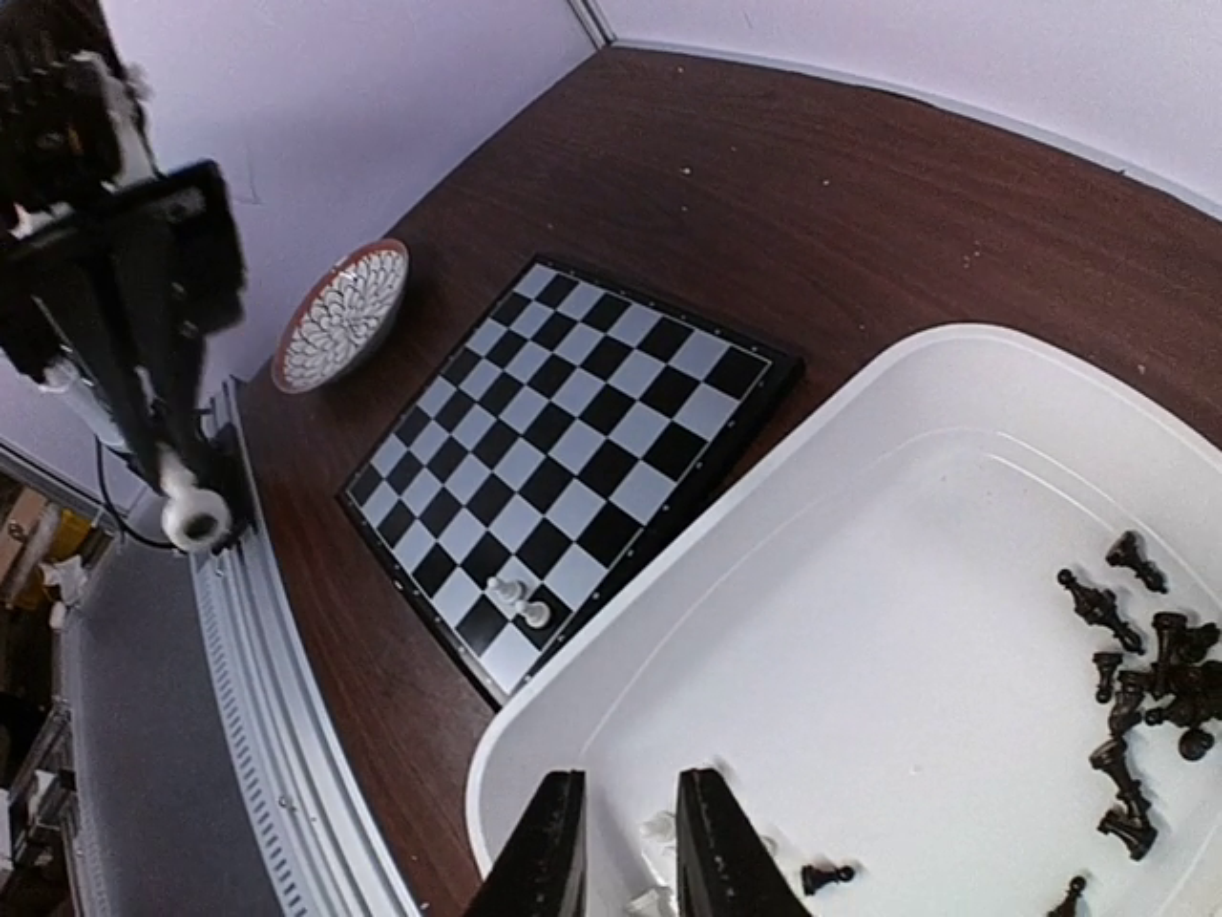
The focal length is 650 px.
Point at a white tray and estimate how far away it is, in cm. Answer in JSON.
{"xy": [860, 639], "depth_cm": 30.1}
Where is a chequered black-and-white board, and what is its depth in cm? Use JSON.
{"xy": [579, 428], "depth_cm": 43.2}
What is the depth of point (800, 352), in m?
0.40
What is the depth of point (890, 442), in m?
0.31
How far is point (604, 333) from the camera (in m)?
0.47
